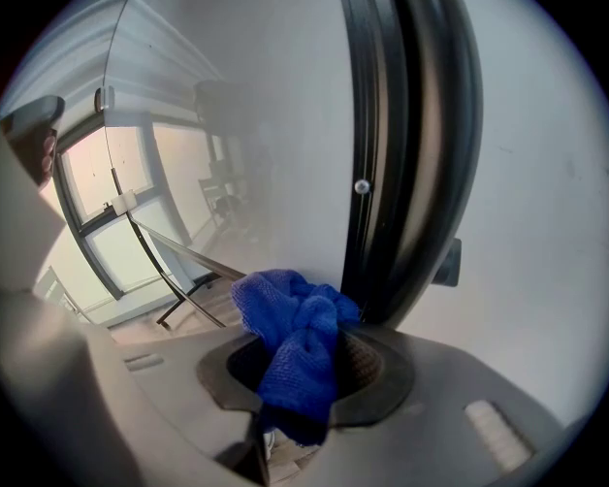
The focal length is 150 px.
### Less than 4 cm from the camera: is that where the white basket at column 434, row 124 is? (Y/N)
Not in view.

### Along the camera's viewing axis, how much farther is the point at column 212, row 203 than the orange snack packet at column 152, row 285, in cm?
Not in this picture.

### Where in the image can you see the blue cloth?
column 297, row 337

